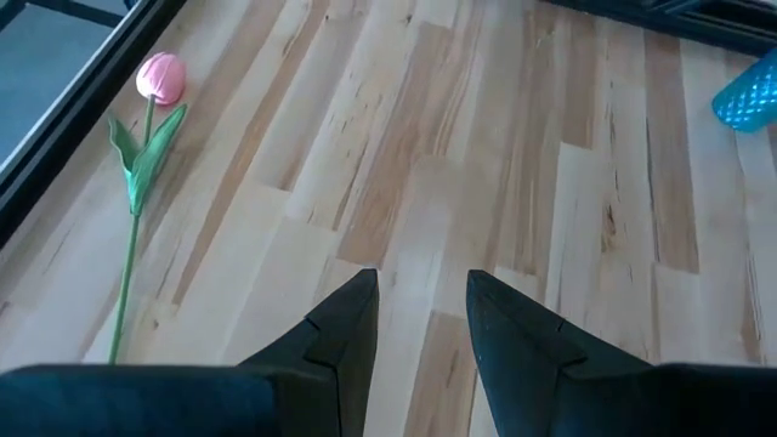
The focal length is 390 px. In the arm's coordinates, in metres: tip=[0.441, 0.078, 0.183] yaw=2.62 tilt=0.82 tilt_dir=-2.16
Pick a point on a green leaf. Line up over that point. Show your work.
Green leaf: pixel (149, 159)
Where the gripper would land: (388, 369)
Gap right in the image ≈ -0.193 m
Gap up in the image ≈ 0.153 m
Image right, in the arm's axes = (cos(yaw), sin(yaw)) = (cos(2.62), sin(2.62)) = (-0.867, 0.498)
Image up, in the arm's axes = (-sin(yaw), cos(yaw)) = (-0.498, -0.867)
Move = gap right × image right + gap up × image up = -0.193 × (-0.867, 0.498) + 0.153 × (-0.498, -0.867) = (0.091, -0.229) m
Goal = tip + move = (0.441, 0.078) + (0.091, -0.229) = (0.532, -0.151) m
Distance to move = √(0.091² + (-0.229)²) = 0.246 m
Lined up before the move (within 0.02 m)? 0.246 ≥ 0.02, so no
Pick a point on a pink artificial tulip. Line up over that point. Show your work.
Pink artificial tulip: pixel (160, 80)
Where the gripper would land: (388, 369)
Gap right in the image ≈ -0.198 m
Gap up in the image ≈ 0.226 m
Image right, in the arm's axes = (cos(yaw), sin(yaw)) = (cos(2.62), sin(2.62)) = (-0.867, 0.498)
Image up, in the arm's axes = (-sin(yaw), cos(yaw)) = (-0.498, -0.867)
Move = gap right × image right + gap up × image up = -0.198 × (-0.867, 0.498) + 0.226 × (-0.498, -0.867) = (0.059, -0.295) m
Goal = tip + move = (0.441, 0.078) + (0.059, -0.295) = (0.500, -0.217) m
Distance to move = √(0.059² + (-0.295)²) = 0.301 m
Lined up before the move (within 0.02 m)? 0.301 ≥ 0.02, so no
